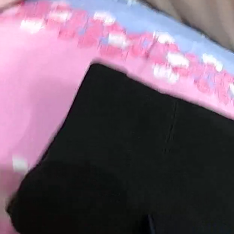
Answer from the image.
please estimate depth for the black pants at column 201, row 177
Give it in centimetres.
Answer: 15.9 centimetres
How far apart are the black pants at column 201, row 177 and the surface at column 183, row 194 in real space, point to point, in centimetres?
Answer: 2.3 centimetres
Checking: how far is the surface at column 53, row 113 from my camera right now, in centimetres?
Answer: 19.3 centimetres
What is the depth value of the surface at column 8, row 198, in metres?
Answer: 0.132 metres
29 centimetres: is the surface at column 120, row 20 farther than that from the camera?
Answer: Yes
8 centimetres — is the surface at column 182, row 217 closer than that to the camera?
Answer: No
